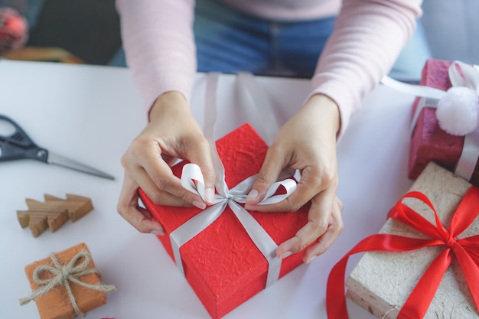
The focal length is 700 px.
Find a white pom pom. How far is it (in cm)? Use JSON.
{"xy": [458, 111], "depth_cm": 67.5}
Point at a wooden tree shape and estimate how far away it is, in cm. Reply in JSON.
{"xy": [53, 212], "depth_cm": 70.1}
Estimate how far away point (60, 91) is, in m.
0.820
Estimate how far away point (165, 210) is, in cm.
64.3
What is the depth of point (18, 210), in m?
0.712
